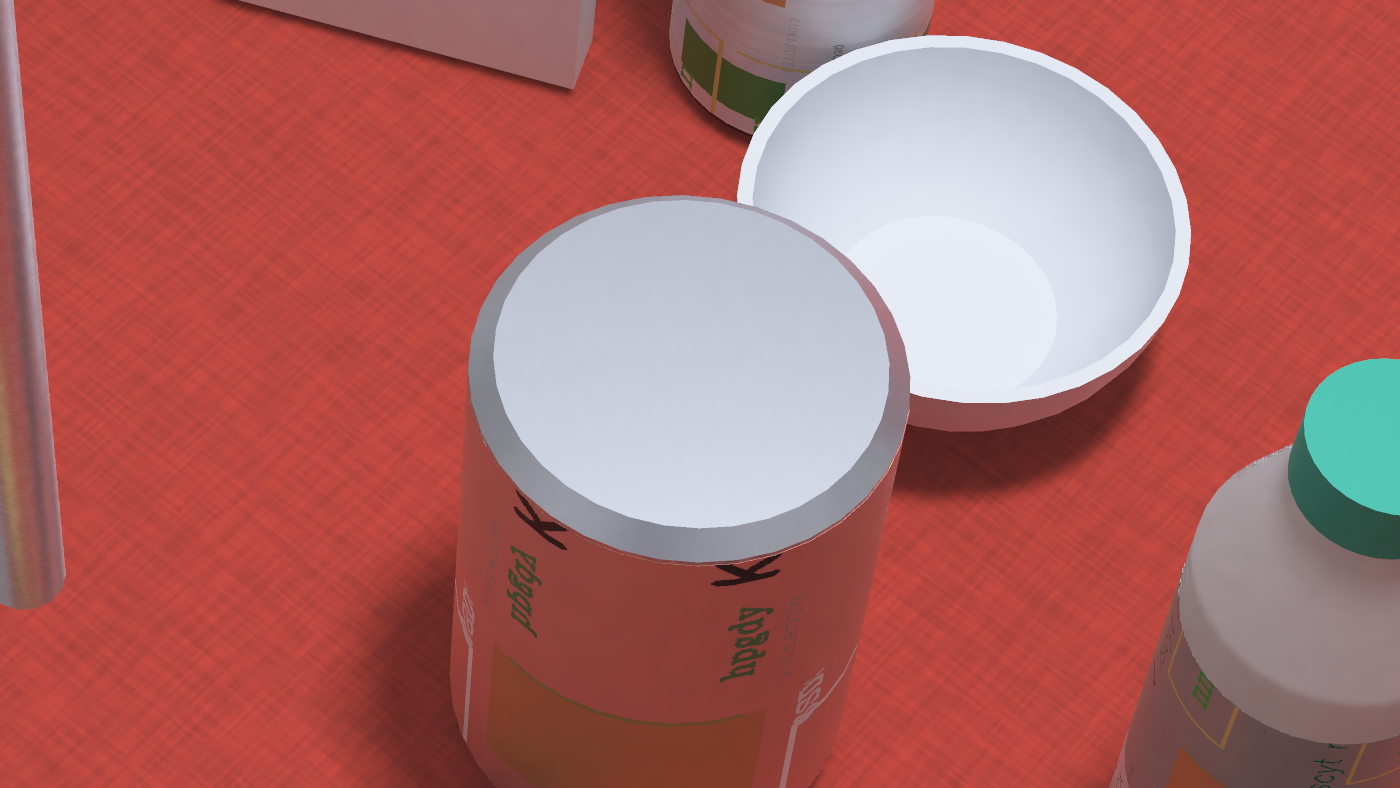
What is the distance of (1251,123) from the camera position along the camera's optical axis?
861 millimetres

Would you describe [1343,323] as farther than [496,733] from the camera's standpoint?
Yes

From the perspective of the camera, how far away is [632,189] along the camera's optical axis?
839 mm

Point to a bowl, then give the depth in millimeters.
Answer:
[983, 217], 836 millimeters

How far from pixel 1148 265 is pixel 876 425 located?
147mm

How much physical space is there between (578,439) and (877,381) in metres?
0.051

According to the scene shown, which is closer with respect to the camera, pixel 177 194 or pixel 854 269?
pixel 854 269

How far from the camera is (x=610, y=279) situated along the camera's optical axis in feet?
2.264

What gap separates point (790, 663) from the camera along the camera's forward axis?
0.704 m

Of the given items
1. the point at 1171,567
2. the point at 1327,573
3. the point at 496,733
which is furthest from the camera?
the point at 1171,567

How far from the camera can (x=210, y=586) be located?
2.553 ft

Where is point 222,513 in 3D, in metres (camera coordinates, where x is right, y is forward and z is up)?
(-0.091, 0.788, -0.023)

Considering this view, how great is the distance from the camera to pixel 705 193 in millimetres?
840

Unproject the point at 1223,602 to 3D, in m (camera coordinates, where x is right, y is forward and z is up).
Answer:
(0.086, 0.678, -0.034)

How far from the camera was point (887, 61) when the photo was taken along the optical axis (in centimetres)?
81.9

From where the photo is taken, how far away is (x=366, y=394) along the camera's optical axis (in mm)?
805

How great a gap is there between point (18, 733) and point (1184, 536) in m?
0.227

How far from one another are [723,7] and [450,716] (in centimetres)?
15.5
